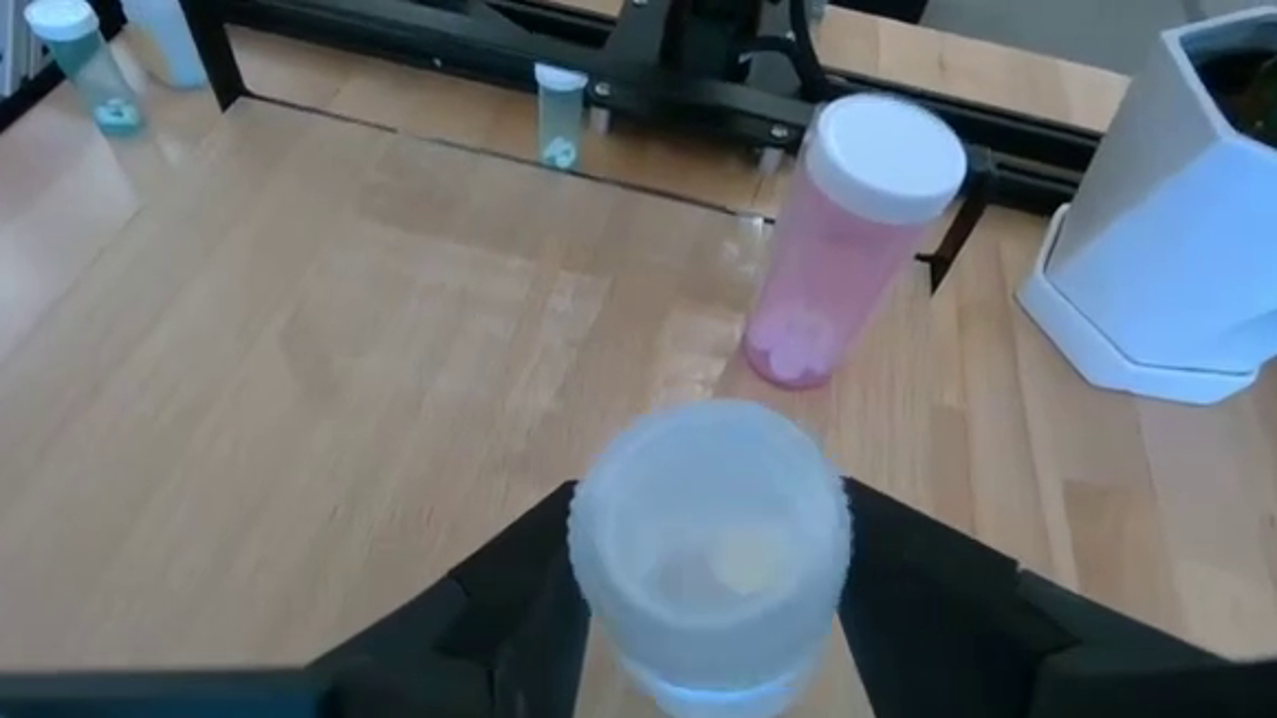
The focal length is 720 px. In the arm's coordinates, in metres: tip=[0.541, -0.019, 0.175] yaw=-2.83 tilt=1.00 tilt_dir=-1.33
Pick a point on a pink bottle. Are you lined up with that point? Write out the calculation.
Pink bottle: at (879, 177)
Where the gripper would land if it went straight down: (723, 515)
Error right in the picture ≈ 0.023 m
Error up in the picture ≈ 0.047 m
Picture right, in the arm's axes = (cos(yaw), sin(yaw)) = (cos(-2.83), sin(-2.83)) = (-0.952, -0.307)
Picture up, in the arm's axes = (-sin(yaw), cos(yaw)) = (0.307, -0.952)
Move = error right × picture right + error up × picture up = 0.023 × (-0.952, -0.307) + 0.047 × (0.307, -0.952) = (-0.007, -0.052) m
Target = tip + move = (0.541, -0.019) + (-0.007, -0.052) = (0.534, -0.071) m
Distance to move = √((-0.007)² + (-0.052)²) = 0.052 m
Lined up (within 0.02 m)? 0.052 ≥ 0.02, so no
